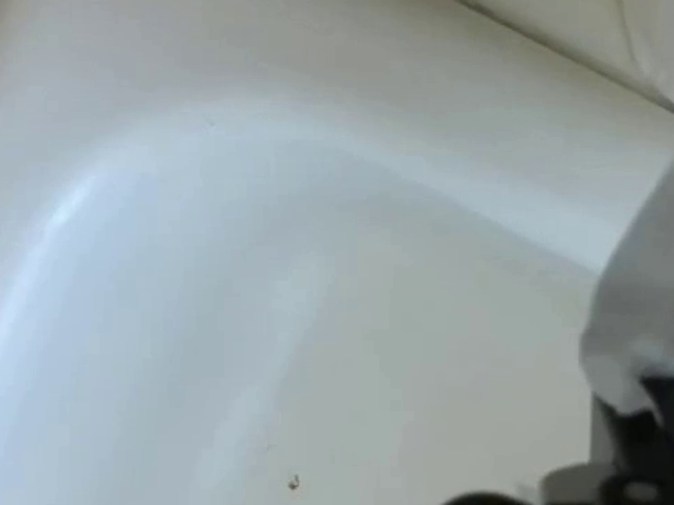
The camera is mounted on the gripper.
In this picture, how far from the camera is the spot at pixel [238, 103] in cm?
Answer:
25.8
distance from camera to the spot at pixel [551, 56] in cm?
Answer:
25.0
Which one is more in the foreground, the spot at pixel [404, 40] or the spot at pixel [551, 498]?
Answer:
spot at pixel [551, 498]
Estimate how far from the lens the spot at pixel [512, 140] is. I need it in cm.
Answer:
25.0
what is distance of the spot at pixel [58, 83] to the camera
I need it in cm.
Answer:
25.7
